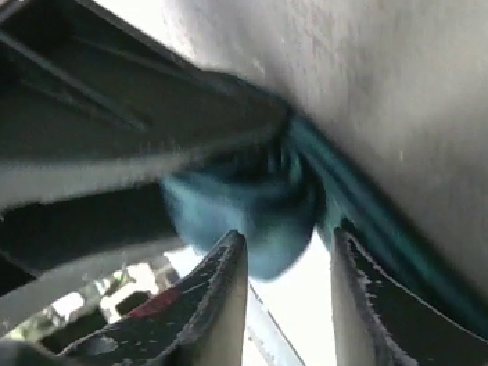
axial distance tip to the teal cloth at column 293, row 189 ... 0.4 inches.
